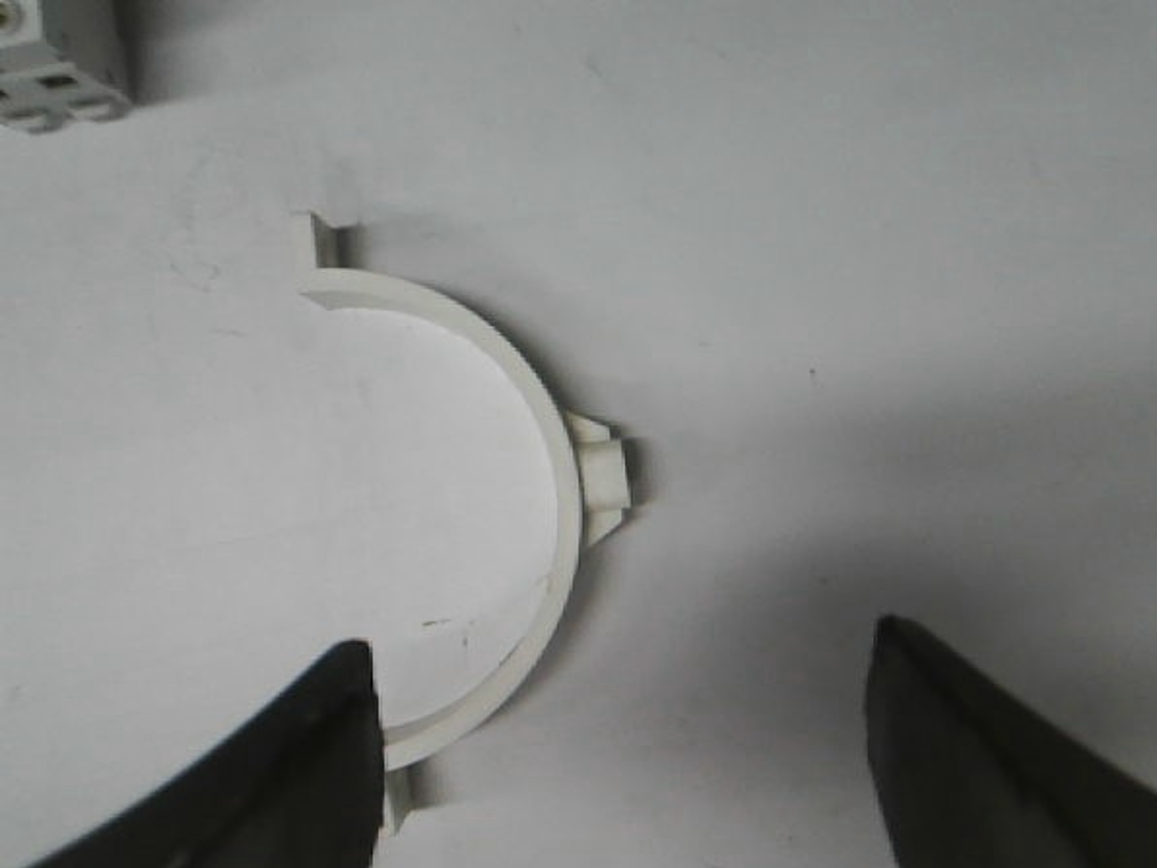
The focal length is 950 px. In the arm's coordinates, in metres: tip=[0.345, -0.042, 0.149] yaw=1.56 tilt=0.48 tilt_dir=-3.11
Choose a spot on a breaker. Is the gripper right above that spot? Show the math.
Breaker: pixel (63, 57)
Going straight down, the gripper lands at: (647, 627)
Error right in the picture: about -0.135 m
Error up in the picture: about 0.139 m
Picture right, in the arm's axes = (cos(yaw), sin(yaw)) = (cos(1.56), sin(1.56)) = (0.011, 1.000)
Picture up, in the arm's axes = (-sin(yaw), cos(yaw)) = (-1.000, 0.011)
Move = error right * picture right + error up * picture up = -0.135 * (0.011, 1.000) + 0.139 * (-1.000, 0.011) = (-0.140, -0.133) m
Goal = tip + move = (0.345, -0.042) + (-0.140, -0.133) = (0.205, -0.175) m
Length of the move = sqrt((-0.140)^2 + (-0.133)^2) = 0.193 m
Lined up (within 0.02 m)? 0.193 >= 0.02, so no
